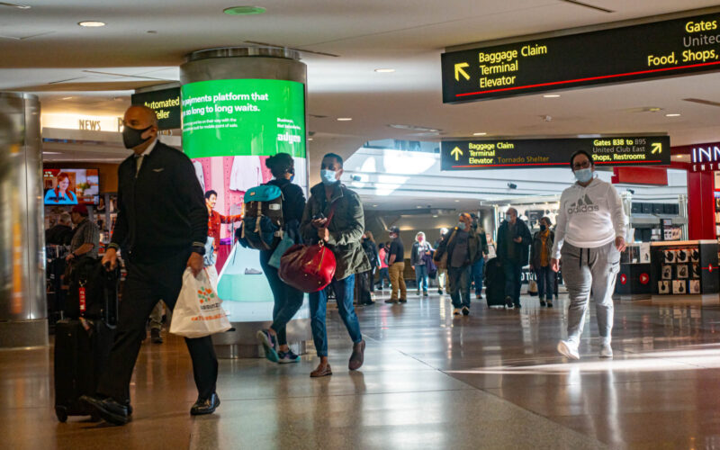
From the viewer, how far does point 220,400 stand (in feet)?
20.1

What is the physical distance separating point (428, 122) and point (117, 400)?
1201 centimetres

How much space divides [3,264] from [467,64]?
675 cm

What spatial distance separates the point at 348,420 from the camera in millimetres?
5297

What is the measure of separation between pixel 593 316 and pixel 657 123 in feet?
17.9

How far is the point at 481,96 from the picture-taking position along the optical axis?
10086mm

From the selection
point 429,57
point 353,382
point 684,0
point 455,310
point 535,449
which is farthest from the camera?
point 455,310

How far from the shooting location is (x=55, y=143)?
16312 mm

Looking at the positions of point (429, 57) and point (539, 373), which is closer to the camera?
point (539, 373)

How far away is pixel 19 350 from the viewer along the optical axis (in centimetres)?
1191

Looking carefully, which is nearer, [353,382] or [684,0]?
[353,382]

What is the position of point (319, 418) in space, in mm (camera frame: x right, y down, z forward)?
(-232, 1122, 5375)

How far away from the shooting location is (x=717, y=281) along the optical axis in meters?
20.0

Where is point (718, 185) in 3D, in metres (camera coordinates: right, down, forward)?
(9.75, -1.06, 25.27)

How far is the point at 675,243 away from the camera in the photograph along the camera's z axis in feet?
67.2

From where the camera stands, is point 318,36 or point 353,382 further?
point 318,36

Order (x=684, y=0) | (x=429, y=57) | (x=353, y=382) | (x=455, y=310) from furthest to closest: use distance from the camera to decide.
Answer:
(x=455, y=310), (x=429, y=57), (x=684, y=0), (x=353, y=382)

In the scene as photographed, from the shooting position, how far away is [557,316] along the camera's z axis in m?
14.0

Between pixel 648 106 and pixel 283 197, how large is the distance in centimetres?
878

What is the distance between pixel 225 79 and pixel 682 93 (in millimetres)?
7502

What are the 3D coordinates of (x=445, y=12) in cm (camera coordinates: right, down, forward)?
(80, -200, 872)

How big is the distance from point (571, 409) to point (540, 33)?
17.7 ft

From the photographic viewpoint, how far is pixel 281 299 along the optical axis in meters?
8.45
